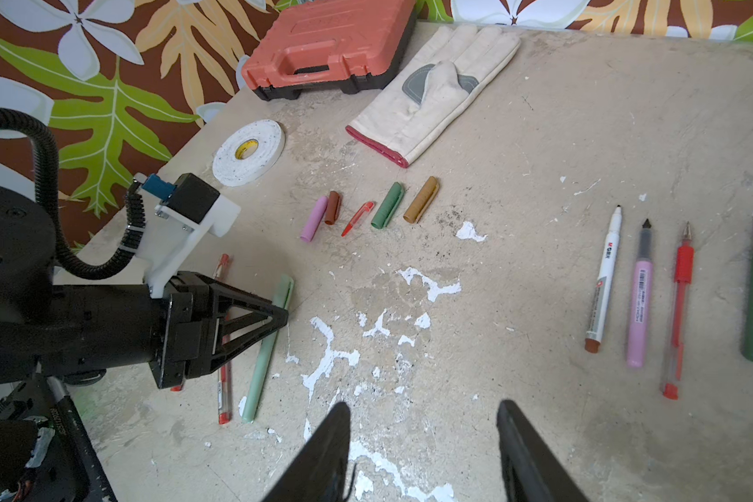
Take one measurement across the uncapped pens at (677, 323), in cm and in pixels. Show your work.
Physical size ~ 13.6 cm
Endpoints: (669, 399), (689, 225)
Apparent size = sqrt((689 - 669)**2 + (399 - 225)**2) = 175 px
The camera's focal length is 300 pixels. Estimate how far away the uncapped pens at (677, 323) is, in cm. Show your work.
Depth = focal length * physical size / apparent size = 300 * 13.6 / 175 = 23.3 cm
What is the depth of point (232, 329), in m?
0.290
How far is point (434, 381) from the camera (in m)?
0.252
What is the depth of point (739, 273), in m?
0.230
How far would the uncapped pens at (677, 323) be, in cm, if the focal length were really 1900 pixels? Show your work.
Depth = focal length * physical size / apparent size = 1900 * 13.6 / 175 = 147.7 cm
